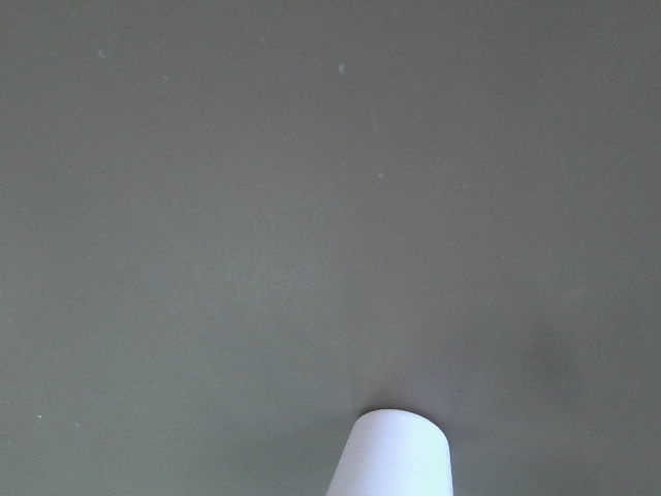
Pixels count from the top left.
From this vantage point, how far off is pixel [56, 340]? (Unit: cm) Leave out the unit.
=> 32.5
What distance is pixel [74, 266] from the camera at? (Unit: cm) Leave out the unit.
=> 26.9
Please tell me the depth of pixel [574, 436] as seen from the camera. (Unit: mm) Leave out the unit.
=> 254
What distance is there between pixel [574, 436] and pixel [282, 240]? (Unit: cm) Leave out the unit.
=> 18.6
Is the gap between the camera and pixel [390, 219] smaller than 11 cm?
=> no
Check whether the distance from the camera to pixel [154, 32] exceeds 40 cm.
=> no
